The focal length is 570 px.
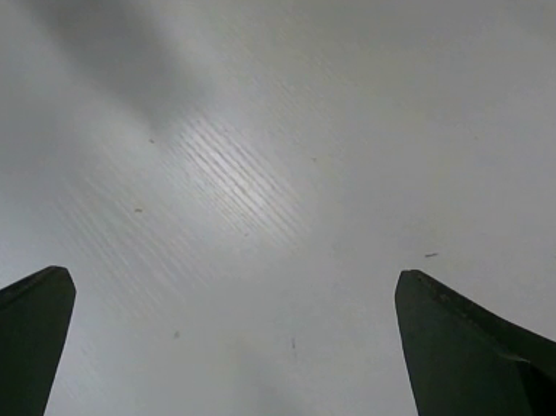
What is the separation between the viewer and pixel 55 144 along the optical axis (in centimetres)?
36.9

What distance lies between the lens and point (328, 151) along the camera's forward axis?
1.159ft

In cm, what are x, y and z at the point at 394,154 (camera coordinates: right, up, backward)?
(7.0, 3.3, -35.0)

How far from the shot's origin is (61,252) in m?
0.358

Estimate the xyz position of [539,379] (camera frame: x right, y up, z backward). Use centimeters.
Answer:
(3.6, -2.4, -7.9)

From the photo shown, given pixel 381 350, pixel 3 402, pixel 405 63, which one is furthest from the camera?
pixel 405 63

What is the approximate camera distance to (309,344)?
338 mm

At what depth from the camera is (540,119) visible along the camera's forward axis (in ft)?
1.135

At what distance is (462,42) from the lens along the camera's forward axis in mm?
356

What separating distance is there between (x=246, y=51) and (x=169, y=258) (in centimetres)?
14.2

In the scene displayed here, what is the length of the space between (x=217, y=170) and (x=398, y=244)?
0.120 m

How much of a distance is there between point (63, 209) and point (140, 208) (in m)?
0.052

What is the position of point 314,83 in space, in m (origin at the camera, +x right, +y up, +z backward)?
(0.023, 0.079, -0.360)

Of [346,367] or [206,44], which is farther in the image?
[206,44]

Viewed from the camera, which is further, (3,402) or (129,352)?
(129,352)

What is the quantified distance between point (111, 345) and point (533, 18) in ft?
1.081

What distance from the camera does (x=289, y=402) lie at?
1.096 ft

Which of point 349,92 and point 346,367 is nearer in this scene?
point 346,367

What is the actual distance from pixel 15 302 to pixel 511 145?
1.005 ft

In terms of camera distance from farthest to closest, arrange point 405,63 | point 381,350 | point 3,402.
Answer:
1. point 405,63
2. point 381,350
3. point 3,402

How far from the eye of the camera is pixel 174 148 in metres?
0.362

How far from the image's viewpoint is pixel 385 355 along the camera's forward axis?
333 mm

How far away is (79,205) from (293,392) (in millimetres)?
178
